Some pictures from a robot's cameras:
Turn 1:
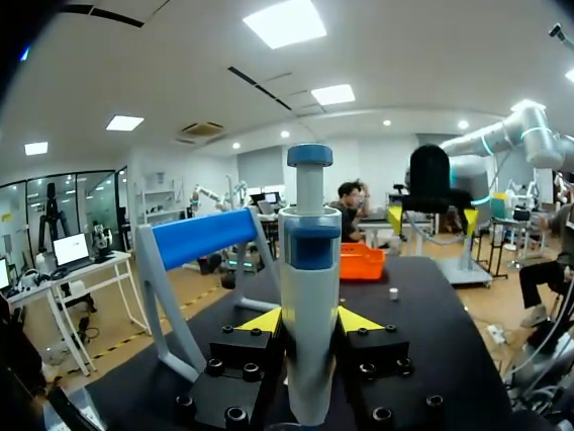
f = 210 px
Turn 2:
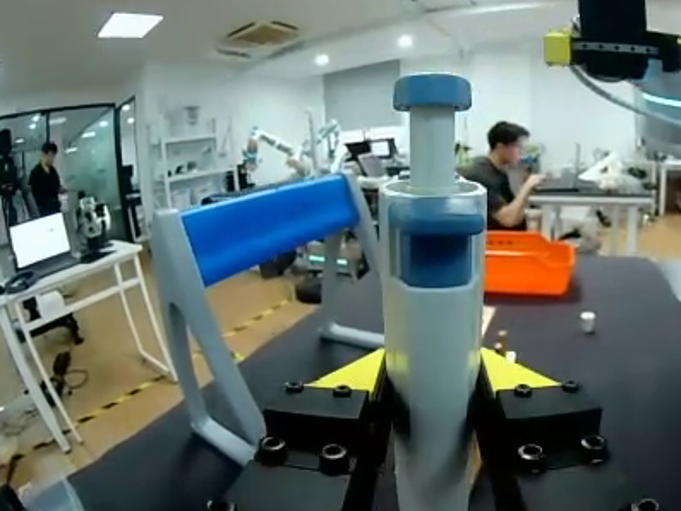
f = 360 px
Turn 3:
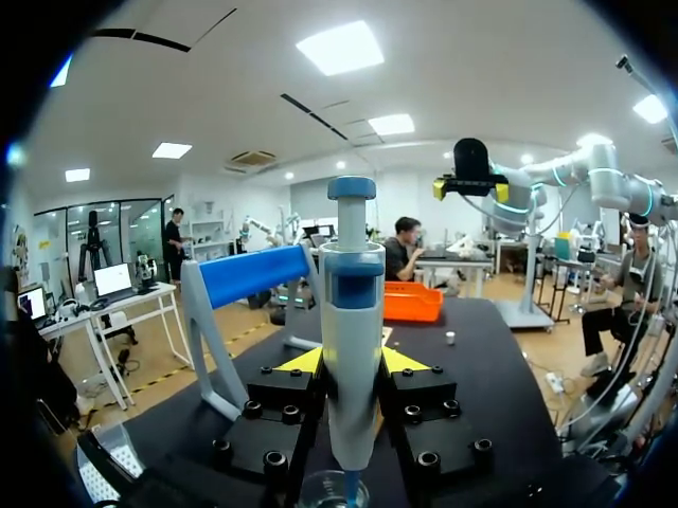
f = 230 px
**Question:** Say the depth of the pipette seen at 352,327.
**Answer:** Its depth is about 8.9 cm.

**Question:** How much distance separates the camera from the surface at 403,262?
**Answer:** Maybe 210.6 cm.

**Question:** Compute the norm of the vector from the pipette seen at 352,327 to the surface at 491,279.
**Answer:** ~477.9 cm

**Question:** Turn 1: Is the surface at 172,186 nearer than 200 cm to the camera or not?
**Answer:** nope

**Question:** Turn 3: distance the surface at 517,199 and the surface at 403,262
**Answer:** 170.1 cm

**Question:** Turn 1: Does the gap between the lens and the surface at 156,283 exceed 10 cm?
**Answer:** yep

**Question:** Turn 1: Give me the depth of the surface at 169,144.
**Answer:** I'd say 440.0 cm.

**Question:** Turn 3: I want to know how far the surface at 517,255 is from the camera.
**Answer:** Its depth is about 431.8 cm.

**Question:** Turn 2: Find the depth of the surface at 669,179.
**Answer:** It's roughly 345.5 cm from the lens.

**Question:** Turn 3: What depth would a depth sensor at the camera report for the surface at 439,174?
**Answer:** I'd say 486.4 cm.

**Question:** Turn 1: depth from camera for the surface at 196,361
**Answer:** Depth: 24.3 cm.

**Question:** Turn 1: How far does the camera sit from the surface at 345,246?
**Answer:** Looks like 80.1 cm.

